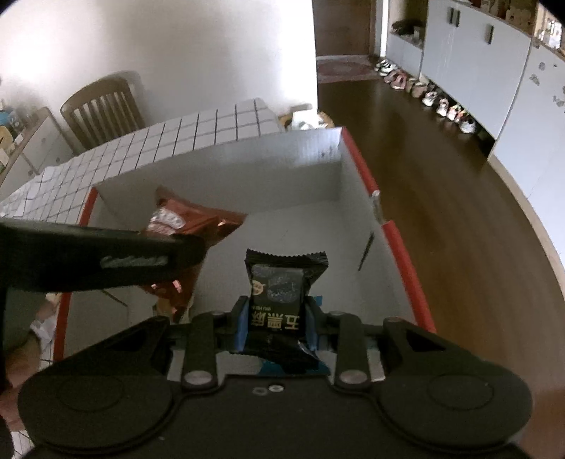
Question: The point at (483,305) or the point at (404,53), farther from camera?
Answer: the point at (404,53)

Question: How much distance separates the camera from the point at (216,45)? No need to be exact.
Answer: about 82 centimetres

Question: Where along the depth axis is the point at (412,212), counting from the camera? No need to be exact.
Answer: about 117 centimetres

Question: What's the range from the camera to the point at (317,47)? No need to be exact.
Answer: about 211 centimetres

